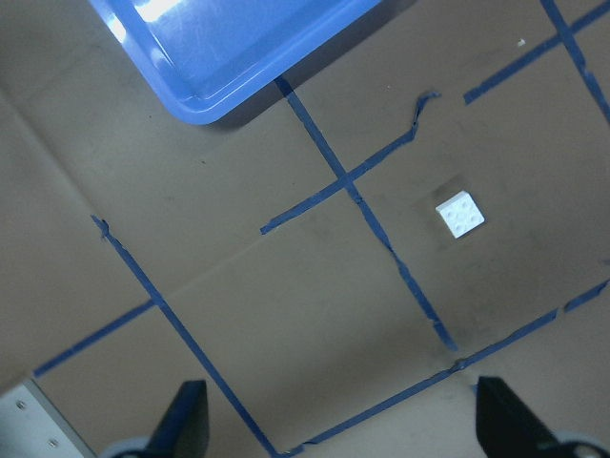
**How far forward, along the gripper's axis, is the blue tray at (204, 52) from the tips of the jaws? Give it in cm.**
28.4 cm

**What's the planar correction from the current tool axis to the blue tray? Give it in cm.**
11.2 cm left and 20.2 cm up

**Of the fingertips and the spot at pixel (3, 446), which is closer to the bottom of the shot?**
the spot at pixel (3, 446)

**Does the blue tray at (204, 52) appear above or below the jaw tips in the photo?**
above

